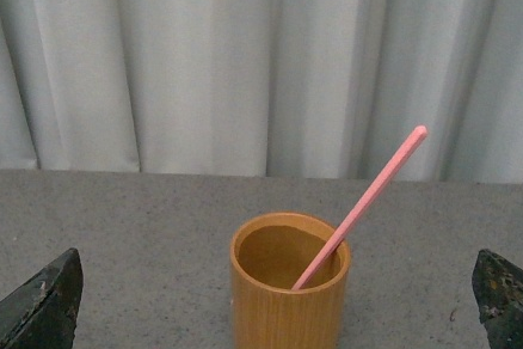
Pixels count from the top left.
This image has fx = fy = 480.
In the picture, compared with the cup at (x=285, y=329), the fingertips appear higher.
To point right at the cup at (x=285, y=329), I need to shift 28 millimetres to the right and 184 millimetres down.
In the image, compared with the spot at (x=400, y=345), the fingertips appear higher.
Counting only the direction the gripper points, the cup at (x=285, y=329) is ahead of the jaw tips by 136 millimetres.
